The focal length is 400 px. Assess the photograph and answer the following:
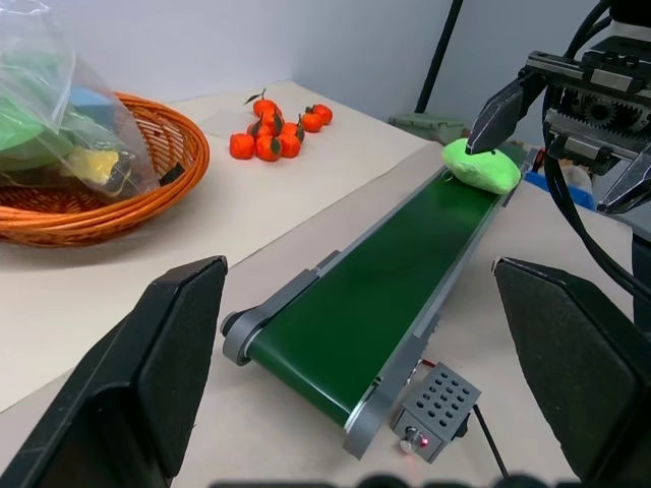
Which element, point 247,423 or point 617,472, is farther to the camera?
point 247,423

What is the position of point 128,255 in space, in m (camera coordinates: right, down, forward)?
(-0.189, 0.009, 0.385)

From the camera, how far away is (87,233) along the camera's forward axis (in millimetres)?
326

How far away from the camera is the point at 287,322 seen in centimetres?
27.4

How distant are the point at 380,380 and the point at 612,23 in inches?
9.40

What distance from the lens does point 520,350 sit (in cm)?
9.2

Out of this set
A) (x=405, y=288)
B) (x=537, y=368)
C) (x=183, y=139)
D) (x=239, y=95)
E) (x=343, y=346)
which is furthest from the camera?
(x=239, y=95)

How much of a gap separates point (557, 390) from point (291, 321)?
0.212m

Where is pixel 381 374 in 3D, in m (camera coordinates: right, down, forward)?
(0.036, 0.082, 0.254)

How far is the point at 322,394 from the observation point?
0.786 feet

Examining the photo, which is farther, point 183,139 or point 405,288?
point 183,139

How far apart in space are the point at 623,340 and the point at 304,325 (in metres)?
0.224

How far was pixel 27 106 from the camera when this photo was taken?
11.55 inches

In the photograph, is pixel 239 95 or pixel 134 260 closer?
pixel 134 260

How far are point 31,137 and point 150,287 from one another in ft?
1.019

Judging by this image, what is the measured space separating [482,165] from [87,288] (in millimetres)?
437

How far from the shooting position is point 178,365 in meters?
0.071

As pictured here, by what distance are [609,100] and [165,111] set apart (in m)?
0.452

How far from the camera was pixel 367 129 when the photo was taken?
32.18 inches

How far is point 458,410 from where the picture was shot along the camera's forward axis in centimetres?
28.3

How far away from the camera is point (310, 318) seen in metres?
0.282

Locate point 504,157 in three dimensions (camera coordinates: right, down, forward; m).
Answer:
(0.221, -0.110, 0.491)

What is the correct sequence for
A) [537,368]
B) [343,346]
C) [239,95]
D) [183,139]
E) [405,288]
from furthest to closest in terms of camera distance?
1. [239,95]
2. [183,139]
3. [405,288]
4. [343,346]
5. [537,368]
